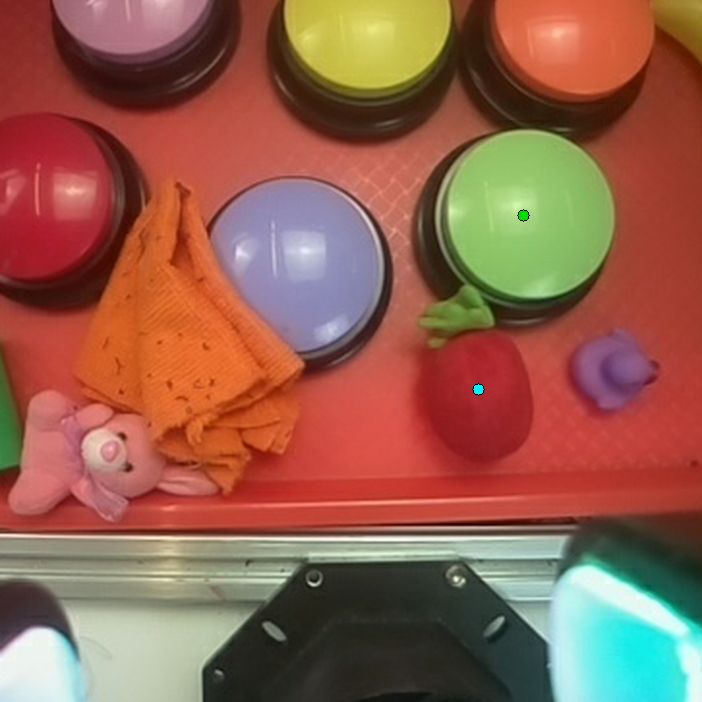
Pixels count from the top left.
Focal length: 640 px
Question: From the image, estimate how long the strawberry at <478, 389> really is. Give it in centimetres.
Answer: The real-world length of the strawberry at <478, 389> comes to approximately 6.8 cm.

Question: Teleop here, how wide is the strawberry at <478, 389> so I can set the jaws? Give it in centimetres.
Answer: The breadth of the strawberry at <478, 389> is about 4.5 cm.

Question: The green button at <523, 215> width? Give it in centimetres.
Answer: To grasp the green button at <523, 215>, the gripper must open about 7.6 cm.

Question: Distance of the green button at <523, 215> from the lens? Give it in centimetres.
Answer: The range from the camera to the green button at <523, 215> is 25.8 cm.

